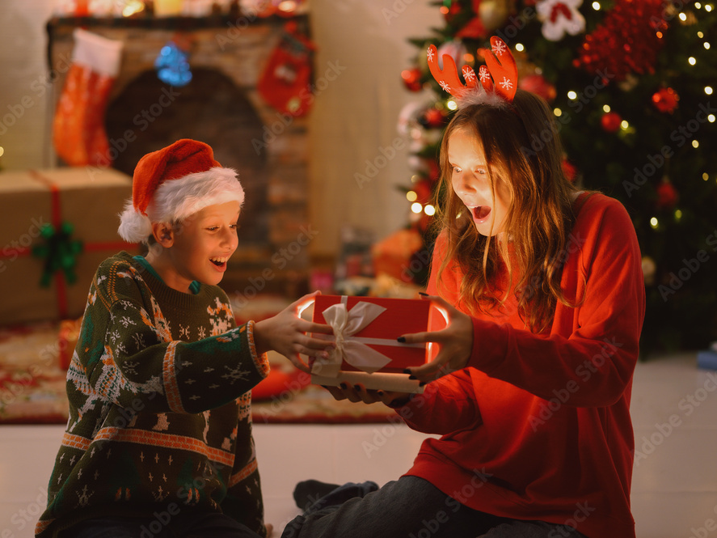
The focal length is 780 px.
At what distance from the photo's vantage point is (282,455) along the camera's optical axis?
93.1 inches

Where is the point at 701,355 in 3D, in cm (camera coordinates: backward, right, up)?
(-312, 137, -34)

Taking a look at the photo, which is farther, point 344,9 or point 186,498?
point 344,9

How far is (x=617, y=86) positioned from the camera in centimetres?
307

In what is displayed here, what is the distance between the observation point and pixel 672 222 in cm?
309

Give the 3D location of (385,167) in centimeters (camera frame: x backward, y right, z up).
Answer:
(-488, 17, 64)

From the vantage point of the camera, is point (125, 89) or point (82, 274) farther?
point (125, 89)

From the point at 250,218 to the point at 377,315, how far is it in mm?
3569

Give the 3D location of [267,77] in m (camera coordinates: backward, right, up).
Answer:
(-4.27, -0.50, 1.05)

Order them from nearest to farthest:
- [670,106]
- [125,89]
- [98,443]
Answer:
[98,443], [670,106], [125,89]

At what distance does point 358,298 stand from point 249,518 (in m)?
0.64

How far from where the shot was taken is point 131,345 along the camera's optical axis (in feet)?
4.39

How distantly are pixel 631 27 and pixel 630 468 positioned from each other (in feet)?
6.69

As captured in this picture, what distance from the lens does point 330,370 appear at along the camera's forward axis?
1.34 metres

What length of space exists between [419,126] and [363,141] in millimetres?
1446

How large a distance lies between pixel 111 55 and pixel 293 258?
4.84ft

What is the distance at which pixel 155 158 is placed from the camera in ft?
4.89

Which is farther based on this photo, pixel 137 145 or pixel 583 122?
pixel 137 145

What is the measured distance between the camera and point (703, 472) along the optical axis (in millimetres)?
2224

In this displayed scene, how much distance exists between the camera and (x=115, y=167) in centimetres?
468

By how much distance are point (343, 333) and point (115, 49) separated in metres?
3.37

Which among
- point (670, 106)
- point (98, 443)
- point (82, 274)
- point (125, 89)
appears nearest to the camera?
point (98, 443)

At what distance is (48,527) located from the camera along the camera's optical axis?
1.41 m
